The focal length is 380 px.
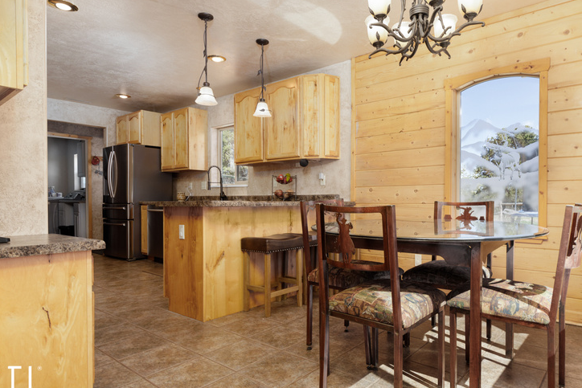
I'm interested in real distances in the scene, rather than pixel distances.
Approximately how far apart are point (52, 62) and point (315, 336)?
13.9ft

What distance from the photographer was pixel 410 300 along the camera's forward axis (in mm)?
1572

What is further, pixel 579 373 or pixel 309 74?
pixel 309 74

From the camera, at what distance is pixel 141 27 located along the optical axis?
3668 millimetres

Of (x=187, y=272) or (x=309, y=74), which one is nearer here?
(x=187, y=272)

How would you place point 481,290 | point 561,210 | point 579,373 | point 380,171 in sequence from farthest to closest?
point 380,171 → point 561,210 → point 579,373 → point 481,290

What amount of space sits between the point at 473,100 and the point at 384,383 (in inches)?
99.5

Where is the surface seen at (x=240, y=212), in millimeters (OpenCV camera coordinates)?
(-398, 155, 3247)

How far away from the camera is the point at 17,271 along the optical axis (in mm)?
1556

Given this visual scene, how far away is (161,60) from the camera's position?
178 inches

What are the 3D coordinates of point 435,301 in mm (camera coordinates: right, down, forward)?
(665, 495, 1681)

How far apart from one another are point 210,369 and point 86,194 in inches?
229

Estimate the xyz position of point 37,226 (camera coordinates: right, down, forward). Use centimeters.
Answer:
(-121, 16, 202)

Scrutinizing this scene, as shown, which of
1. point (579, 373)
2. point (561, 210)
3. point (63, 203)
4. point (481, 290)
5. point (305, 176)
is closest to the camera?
point (481, 290)

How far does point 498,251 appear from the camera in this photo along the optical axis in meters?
3.02

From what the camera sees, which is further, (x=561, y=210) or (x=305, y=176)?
(x=305, y=176)

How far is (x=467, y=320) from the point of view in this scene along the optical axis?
2.00 meters

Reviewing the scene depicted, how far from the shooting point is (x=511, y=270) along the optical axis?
7.01 ft

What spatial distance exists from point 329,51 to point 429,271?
2.73 meters

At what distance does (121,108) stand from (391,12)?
16.9 feet

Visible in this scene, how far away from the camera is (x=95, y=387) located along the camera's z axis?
2006 mm

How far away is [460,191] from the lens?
130 inches

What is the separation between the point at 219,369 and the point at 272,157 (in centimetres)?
288
